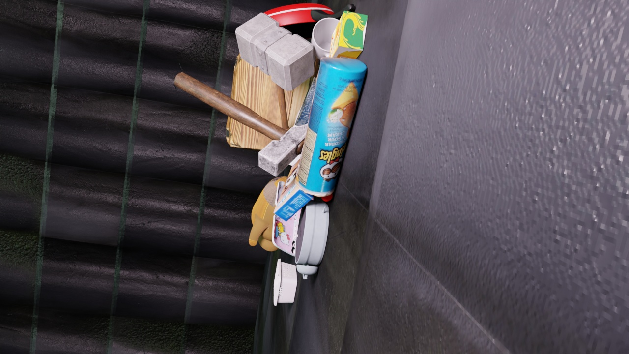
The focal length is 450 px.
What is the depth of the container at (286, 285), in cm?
118.2
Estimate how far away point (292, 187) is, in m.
0.857
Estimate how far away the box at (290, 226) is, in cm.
104.6
